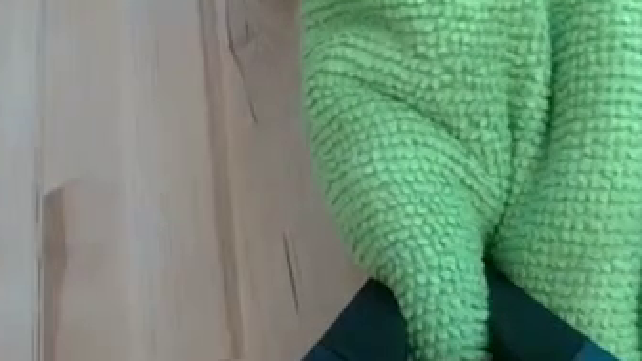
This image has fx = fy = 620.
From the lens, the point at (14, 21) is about 216 mm away.
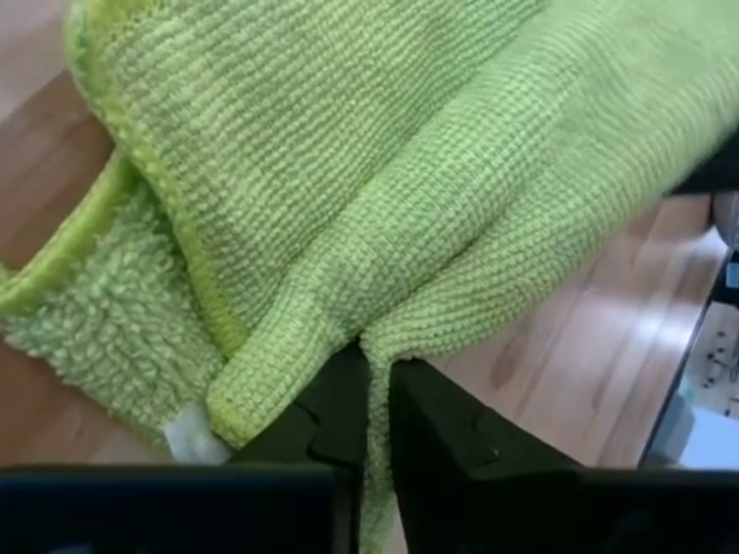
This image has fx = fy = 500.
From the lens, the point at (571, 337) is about 216 mm away.
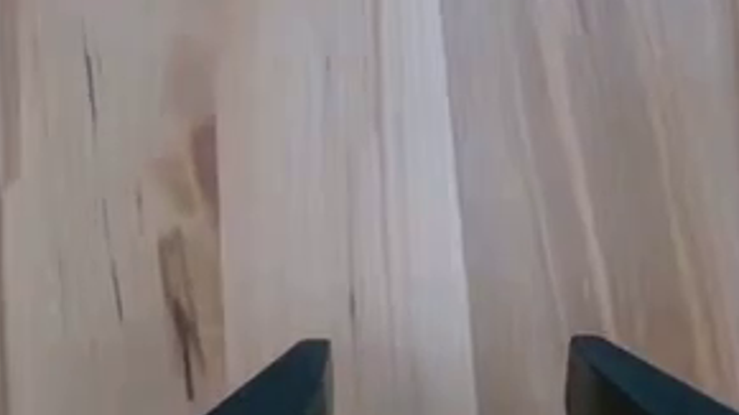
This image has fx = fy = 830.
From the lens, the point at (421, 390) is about 132 mm away.
